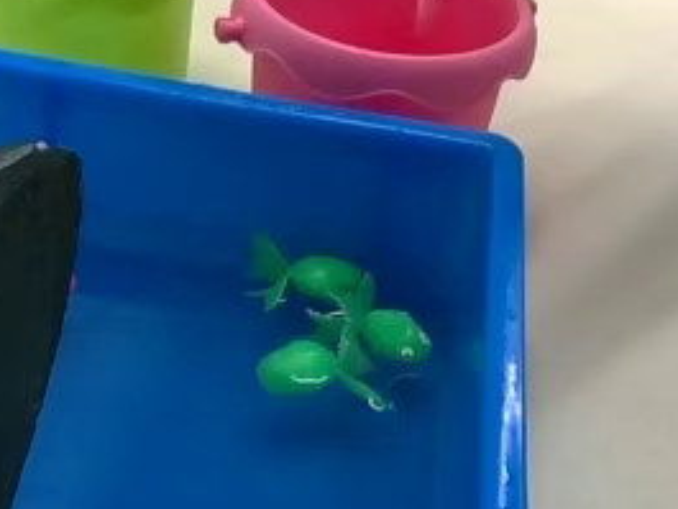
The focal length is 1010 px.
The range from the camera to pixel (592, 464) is 31.7 cm.
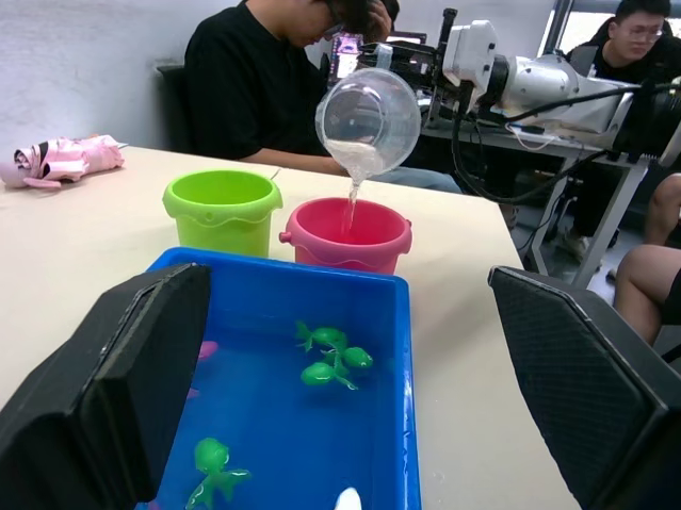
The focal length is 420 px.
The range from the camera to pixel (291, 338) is 33.8 cm.
